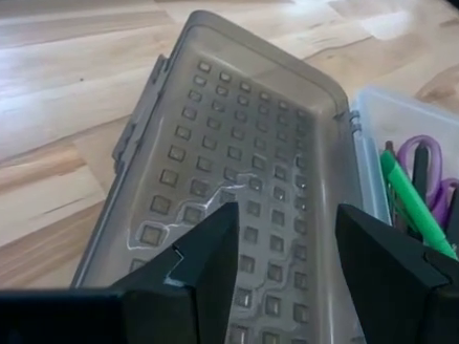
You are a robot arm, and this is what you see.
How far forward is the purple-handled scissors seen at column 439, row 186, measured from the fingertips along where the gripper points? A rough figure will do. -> About 13 centimetres, forward only.
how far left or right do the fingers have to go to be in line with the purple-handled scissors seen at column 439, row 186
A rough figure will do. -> Best guess: 12 centimetres to the right.
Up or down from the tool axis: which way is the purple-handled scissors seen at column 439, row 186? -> Move down.
